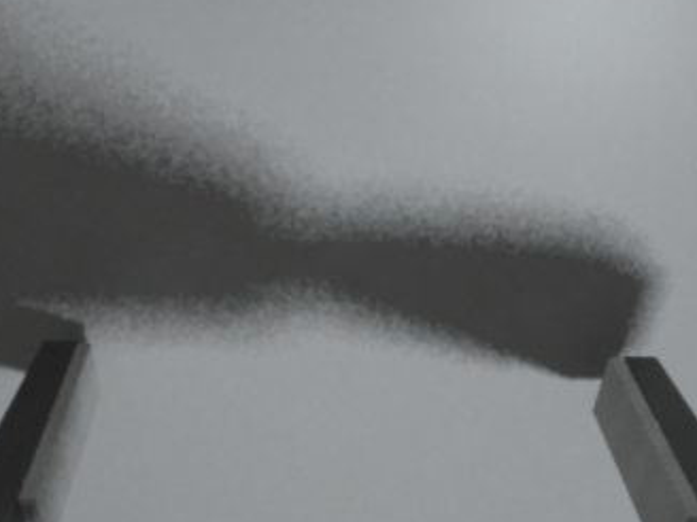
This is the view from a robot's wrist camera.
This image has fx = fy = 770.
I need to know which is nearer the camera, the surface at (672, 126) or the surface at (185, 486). the surface at (672, 126)
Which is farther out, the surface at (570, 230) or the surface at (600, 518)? the surface at (600, 518)
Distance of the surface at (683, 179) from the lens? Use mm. 115 millimeters
